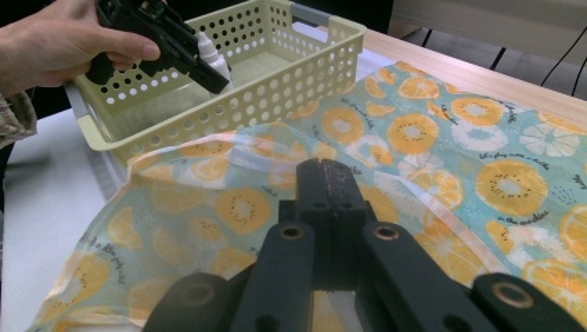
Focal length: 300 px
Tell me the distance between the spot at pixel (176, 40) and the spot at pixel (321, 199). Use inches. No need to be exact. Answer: 13 in
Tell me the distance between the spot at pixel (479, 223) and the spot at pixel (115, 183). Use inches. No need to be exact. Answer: 14 in
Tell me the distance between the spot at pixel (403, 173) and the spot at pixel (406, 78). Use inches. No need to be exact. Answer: 5 in
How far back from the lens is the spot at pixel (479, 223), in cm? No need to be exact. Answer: 23 cm
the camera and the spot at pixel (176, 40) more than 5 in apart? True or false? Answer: true
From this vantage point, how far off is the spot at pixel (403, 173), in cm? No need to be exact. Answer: 28 cm
